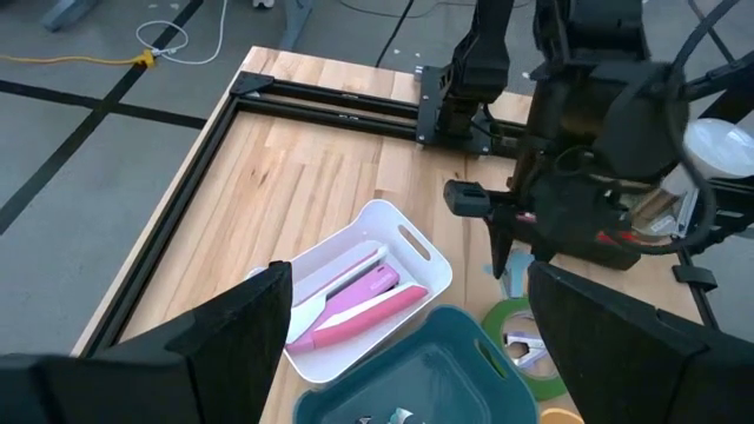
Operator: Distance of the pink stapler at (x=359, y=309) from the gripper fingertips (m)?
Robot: about 0.338 meters
